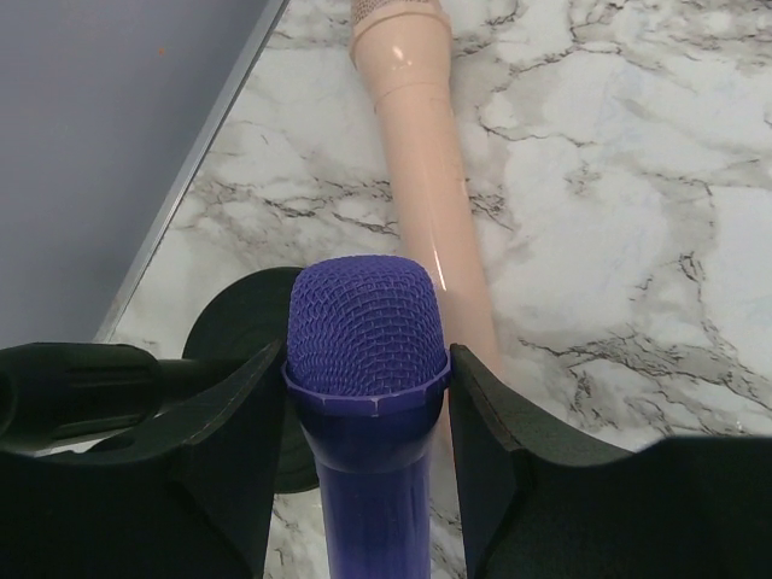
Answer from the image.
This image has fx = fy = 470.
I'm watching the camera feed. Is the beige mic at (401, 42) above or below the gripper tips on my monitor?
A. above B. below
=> A
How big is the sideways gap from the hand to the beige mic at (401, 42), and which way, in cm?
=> right by 1.2 centimeters
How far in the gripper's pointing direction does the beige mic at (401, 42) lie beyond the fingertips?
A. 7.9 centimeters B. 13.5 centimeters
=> B
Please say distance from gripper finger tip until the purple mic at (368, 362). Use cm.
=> 2.8 centimeters
